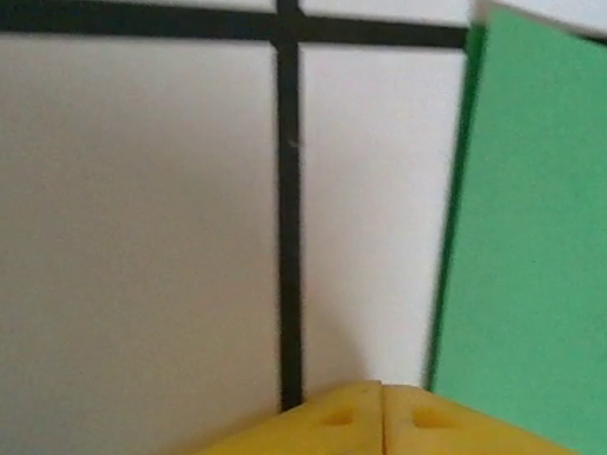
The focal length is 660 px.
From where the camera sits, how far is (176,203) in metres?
0.07

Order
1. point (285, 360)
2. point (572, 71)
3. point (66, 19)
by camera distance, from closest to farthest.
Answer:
point (66, 19) < point (285, 360) < point (572, 71)

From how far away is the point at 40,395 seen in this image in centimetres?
6.8

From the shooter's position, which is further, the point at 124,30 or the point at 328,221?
the point at 328,221

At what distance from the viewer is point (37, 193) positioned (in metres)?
0.06

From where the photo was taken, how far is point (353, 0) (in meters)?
0.08

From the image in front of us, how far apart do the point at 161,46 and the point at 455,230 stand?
0.176 feet

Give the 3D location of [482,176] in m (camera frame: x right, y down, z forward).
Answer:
(0.028, -0.008, 0.103)

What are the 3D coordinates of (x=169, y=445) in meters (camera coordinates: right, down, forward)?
(-0.015, 0.024, 0.078)

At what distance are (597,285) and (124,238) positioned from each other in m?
0.10

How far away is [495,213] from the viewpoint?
0.11 meters

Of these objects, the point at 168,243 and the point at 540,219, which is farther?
the point at 540,219

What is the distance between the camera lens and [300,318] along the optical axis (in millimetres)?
86

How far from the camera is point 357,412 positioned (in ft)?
0.27

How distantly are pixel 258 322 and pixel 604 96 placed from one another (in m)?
0.08

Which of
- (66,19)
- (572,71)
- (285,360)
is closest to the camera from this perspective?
(66,19)

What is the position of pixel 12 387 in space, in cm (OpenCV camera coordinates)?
(-2.7, 1.5, 6.6)

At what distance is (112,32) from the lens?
0.213 feet

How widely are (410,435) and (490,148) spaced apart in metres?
0.05

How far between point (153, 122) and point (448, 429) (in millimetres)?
48

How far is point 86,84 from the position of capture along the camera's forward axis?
64mm

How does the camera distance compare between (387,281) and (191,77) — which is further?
(387,281)
